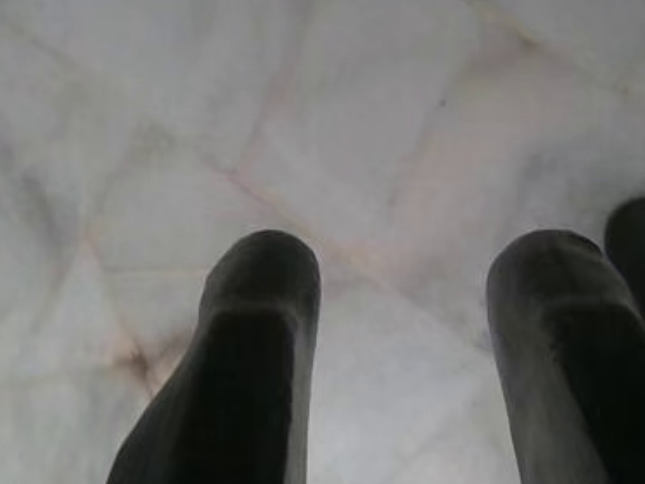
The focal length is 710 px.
Operator: How much distance lies between the pale marble floor at pixel column 367, row 49 and pixel column 258, row 89, point to point?
Robot: 10 cm
Operator: How far apart, point to point, are pixel column 609, row 71 and pixel column 206, row 37?
Robot: 35 cm
Operator: How far from the camera would you say the pale marble floor at pixel column 367, row 49 is?
Robot: 60 cm
Operator: What's the distance from my viewpoint to pixel column 609, row 71?
Robot: 55 cm
Operator: Please tell me the depth of pixel column 447, row 40 as seen from the camera.
Robot: 58 cm
Operator: Estimate how far from the lens pixel column 258, row 89 is.
Robot: 63 cm
